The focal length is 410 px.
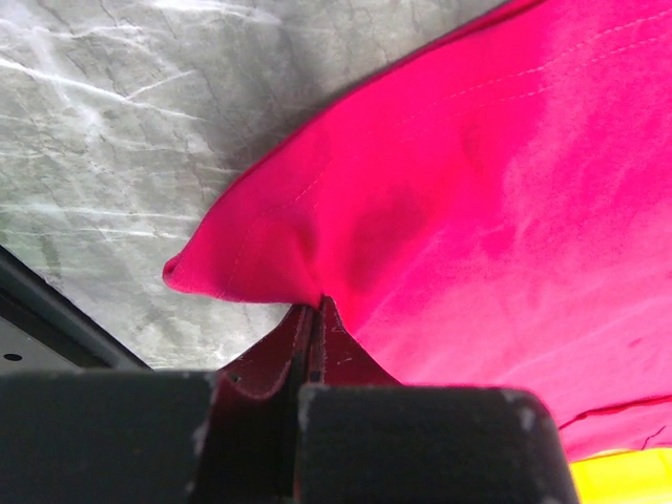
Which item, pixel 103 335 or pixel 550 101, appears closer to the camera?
pixel 550 101

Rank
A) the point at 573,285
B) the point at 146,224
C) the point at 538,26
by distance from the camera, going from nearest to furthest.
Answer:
the point at 538,26, the point at 146,224, the point at 573,285

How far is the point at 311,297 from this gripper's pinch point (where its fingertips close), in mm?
6

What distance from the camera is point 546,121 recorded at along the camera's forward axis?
4.68 inches

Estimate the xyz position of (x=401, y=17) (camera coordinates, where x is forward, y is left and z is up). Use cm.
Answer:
(9.4, -1.5, 5.5)

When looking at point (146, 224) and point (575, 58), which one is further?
point (146, 224)

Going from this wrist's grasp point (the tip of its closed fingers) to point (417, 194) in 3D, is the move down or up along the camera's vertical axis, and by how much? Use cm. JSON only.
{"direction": "up", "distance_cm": 3.7}

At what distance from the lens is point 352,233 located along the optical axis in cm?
14.3

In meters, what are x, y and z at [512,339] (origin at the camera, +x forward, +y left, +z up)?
(0.228, -0.099, -0.047)

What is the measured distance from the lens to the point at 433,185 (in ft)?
0.429

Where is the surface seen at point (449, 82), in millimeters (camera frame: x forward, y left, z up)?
(107, -30, 45)

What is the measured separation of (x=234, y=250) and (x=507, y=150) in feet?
0.299

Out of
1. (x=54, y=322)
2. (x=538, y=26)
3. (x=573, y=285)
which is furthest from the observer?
(x=573, y=285)

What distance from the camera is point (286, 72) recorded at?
10.0 cm

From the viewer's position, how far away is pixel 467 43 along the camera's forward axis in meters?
0.099

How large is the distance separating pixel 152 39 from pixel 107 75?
0.014 meters

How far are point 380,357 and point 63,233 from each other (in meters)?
0.154

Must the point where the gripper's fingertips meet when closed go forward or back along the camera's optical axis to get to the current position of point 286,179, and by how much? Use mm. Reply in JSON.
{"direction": "back", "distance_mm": 28}

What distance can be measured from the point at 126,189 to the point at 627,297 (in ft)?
0.767

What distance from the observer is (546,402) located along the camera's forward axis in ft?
1.093

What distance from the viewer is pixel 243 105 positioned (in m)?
0.105

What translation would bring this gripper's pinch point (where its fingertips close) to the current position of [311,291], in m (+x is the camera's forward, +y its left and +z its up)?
(0.001, 0.003, 0.004)

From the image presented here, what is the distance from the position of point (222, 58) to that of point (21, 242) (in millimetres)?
91

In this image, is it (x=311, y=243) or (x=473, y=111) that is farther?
(x=311, y=243)

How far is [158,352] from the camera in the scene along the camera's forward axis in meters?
0.194

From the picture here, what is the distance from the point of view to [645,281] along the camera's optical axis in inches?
7.84

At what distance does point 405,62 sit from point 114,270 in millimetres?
118
